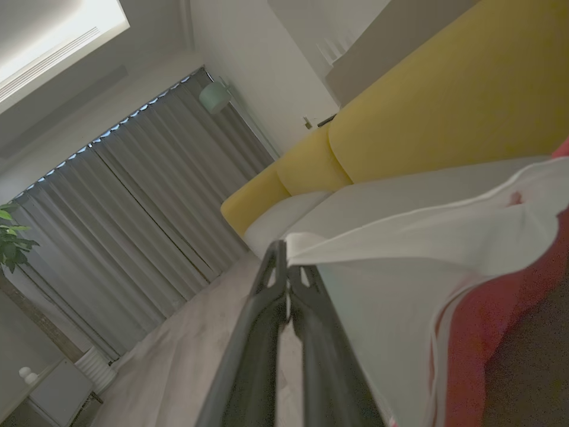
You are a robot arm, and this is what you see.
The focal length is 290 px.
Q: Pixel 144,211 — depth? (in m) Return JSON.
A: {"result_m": 3.29}
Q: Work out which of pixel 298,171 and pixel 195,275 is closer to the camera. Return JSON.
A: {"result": "pixel 298,171"}
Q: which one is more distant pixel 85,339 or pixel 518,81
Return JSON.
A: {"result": "pixel 85,339"}
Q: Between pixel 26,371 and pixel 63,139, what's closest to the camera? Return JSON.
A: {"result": "pixel 26,371"}
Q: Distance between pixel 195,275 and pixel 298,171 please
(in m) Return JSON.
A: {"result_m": 2.01}
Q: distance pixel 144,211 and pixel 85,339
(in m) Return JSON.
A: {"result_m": 1.51}
